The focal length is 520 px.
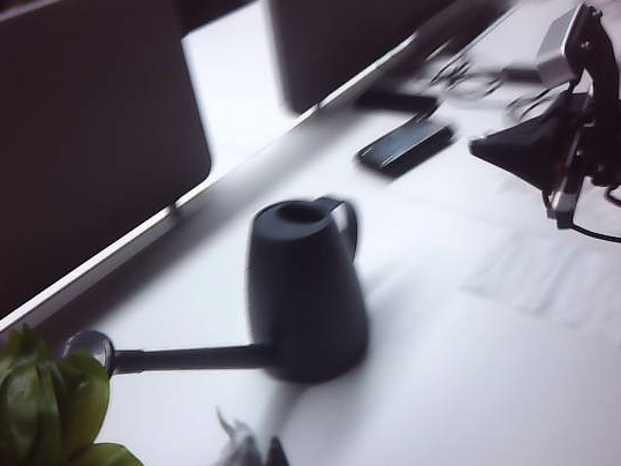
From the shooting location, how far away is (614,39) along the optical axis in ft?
3.871

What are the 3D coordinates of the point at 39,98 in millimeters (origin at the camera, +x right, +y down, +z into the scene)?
(-320, -158, 626)

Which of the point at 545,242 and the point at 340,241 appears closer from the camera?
the point at 340,241

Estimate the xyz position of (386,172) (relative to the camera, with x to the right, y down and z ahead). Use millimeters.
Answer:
(125, -99, 859)

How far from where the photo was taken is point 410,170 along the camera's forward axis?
2.869ft

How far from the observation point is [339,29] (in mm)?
1026

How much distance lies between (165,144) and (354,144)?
1.131 feet

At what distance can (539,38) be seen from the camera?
1240 mm

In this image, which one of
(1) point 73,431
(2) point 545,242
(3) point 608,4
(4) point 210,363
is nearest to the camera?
(1) point 73,431

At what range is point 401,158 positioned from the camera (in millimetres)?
865

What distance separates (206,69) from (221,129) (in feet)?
1.190

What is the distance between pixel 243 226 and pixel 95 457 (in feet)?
1.801

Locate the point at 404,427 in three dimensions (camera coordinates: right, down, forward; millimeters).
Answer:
(93, 191, 510)

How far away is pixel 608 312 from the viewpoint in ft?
1.926

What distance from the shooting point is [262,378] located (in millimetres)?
578

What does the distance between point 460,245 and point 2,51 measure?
0.596 meters

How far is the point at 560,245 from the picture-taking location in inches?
26.93

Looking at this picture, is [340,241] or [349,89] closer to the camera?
[340,241]

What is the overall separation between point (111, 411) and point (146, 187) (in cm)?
34.4

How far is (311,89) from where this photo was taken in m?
1.026

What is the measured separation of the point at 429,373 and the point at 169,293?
36.2 cm

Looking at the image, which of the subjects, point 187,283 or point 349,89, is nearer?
point 187,283

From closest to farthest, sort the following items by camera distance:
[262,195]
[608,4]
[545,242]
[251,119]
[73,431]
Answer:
1. [73,431]
2. [545,242]
3. [262,195]
4. [251,119]
5. [608,4]
